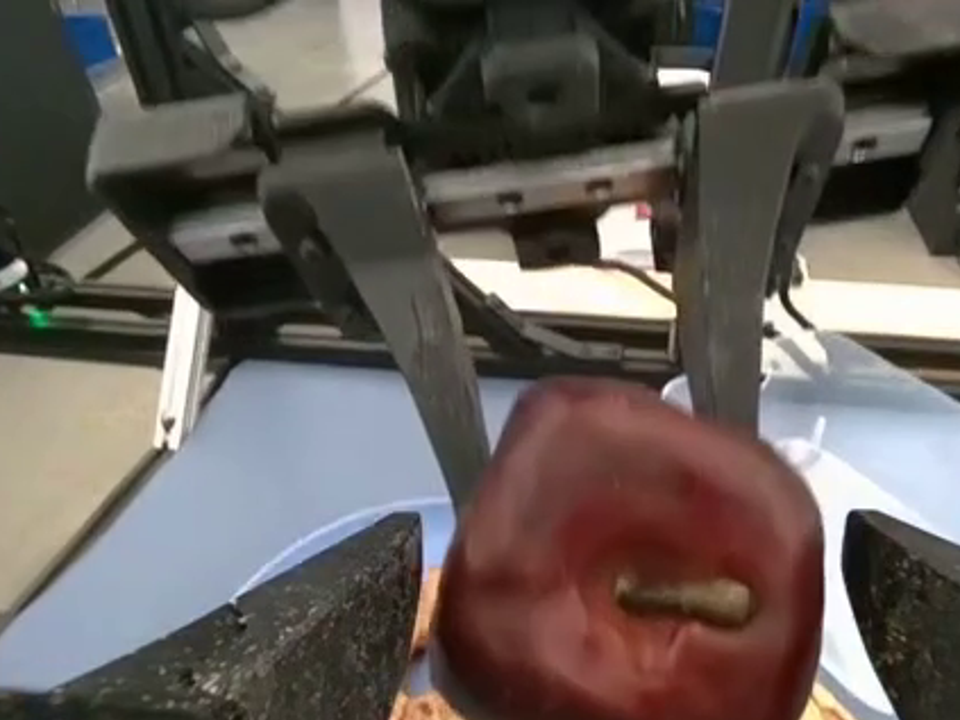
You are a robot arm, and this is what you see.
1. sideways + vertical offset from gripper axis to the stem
0.010 metres right, 0.001 metres down
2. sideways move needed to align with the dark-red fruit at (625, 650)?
0.002 metres left
